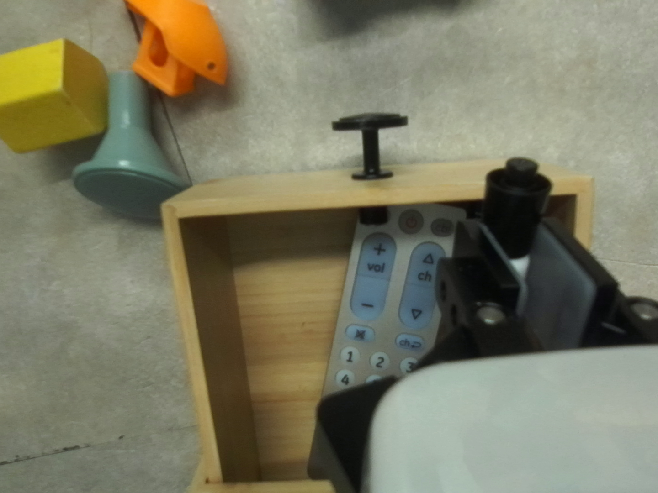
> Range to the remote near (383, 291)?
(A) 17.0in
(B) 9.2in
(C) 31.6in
(B) 9.2in
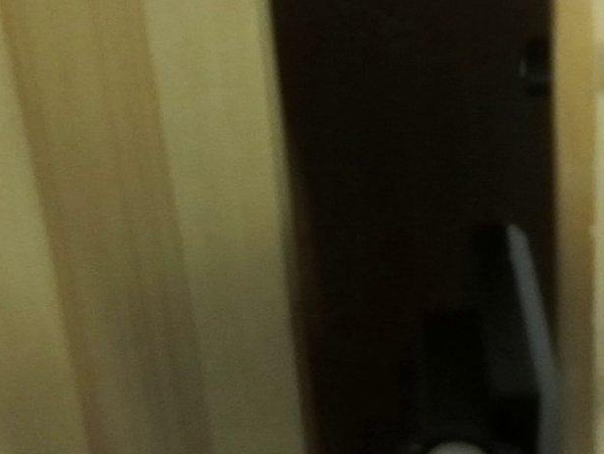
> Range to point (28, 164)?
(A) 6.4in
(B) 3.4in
(A) 6.4in
